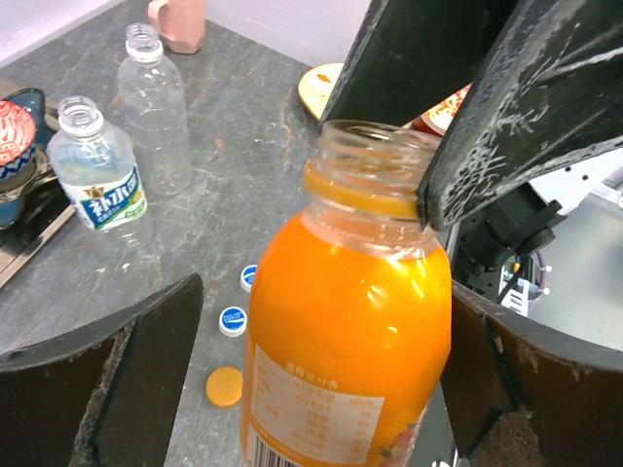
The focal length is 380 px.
The separation between the fingertips and the orange-liquid bottle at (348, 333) measures 64 millimeters.
Looking down the gripper's axis, the fingertips are behind the blue-and-white label at (104, 206) by 168 millimeters.
The distance separating the cap at (232, 320) from the fingertips is 289 millimeters.
